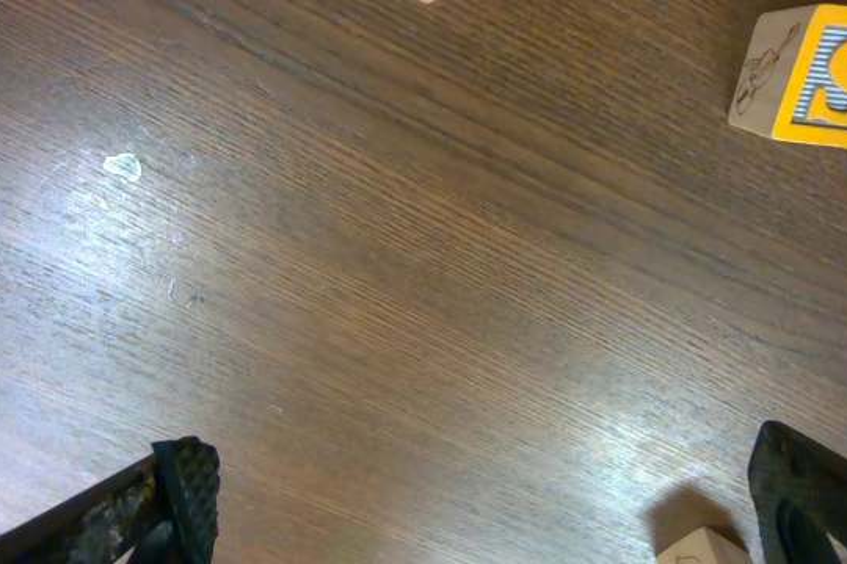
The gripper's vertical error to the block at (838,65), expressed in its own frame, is 2.6 in up.
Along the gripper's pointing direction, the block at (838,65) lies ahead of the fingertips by 2.2 in.
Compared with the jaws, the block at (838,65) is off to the right.
